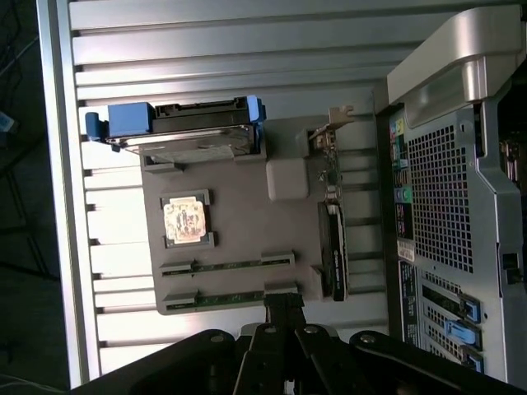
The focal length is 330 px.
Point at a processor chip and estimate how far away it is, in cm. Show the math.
Location: (185, 224)
Opposite edges: (182, 197), (186, 243)
Size in the image = √((186 − 182)² + (243 − 197)²) = 46 px
Actual size ≈ 5.0 cm
Depth = focal length × actual size ÷ size in the image = 330 × 5.0 ÷ 46 = 35.9 cm
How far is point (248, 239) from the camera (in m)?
0.362
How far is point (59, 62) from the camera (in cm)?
36.8
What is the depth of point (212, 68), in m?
0.369
